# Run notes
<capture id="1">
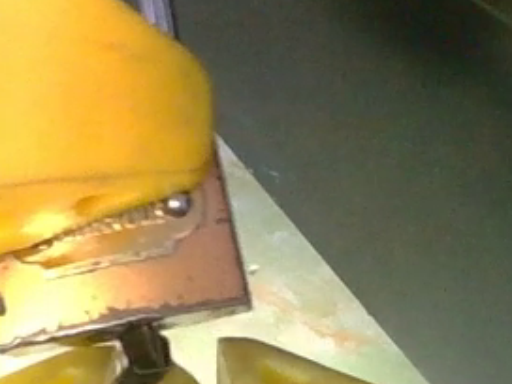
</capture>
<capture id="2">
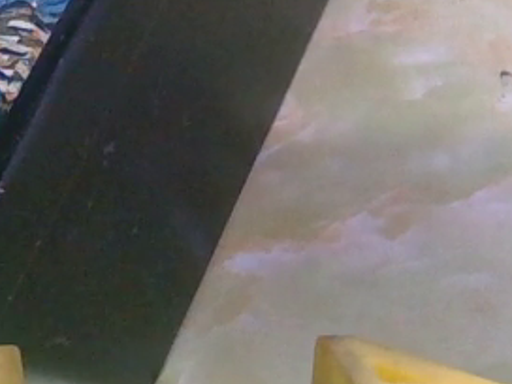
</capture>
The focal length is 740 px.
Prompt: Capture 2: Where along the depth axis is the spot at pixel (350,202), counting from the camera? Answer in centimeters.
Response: 16.7

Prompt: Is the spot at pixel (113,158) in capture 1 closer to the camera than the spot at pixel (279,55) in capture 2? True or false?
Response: true

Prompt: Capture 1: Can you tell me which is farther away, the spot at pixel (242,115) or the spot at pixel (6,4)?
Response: spot at pixel (242,115)

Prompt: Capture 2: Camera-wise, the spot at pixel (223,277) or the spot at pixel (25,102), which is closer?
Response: spot at pixel (25,102)

